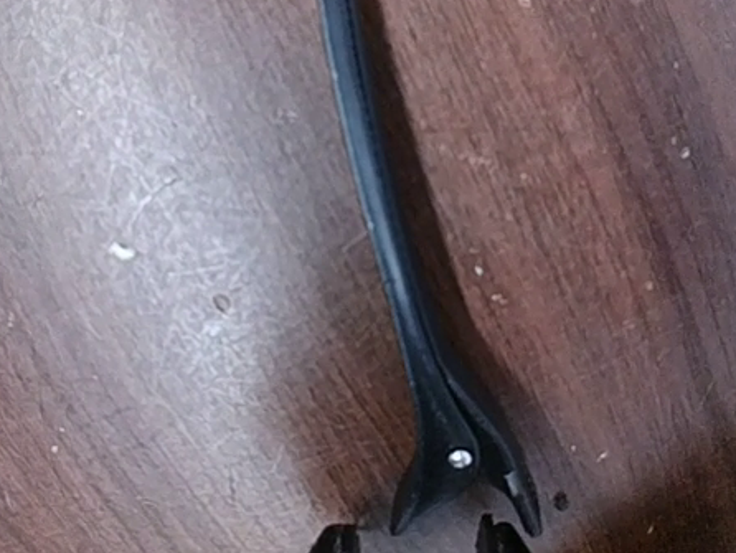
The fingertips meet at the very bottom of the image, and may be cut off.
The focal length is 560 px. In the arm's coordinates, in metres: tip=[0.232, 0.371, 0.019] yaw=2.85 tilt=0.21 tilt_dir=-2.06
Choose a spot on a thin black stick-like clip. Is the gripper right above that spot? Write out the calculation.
Thin black stick-like clip: pixel (464, 441)
Going straight down, the gripper lands at: (416, 528)
Error right in the picture: about 0.009 m
Error up in the picture: about 0.020 m
Picture right, in the arm's axes = (cos(yaw), sin(yaw)) = (cos(2.85), sin(2.85)) = (-0.958, 0.287)
Picture up, in the arm's axes = (-sin(yaw), cos(yaw)) = (-0.287, -0.958)
Move = error right * picture right + error up * picture up = 0.009 * (-0.958, 0.287) + 0.020 * (-0.287, -0.958) = (-0.014, -0.017) m
Target = tip + move = (0.232, 0.371) + (-0.014, -0.017) = (0.218, 0.354) m
Distance to move = sqrt((-0.014)^2 + (-0.017)^2) = 0.022 m
Lined up (within 0.02 m)? 0.022 >= 0.02, so no
